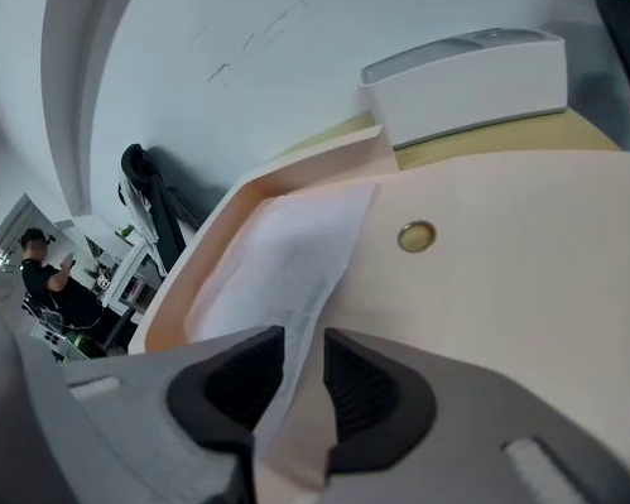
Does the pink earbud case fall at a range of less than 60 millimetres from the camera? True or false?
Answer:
I don't see any pink earbud case in this image.
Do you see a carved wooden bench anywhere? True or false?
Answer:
false
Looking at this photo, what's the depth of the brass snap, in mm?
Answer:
The scene depth at the brass snap is 144 millimetres.
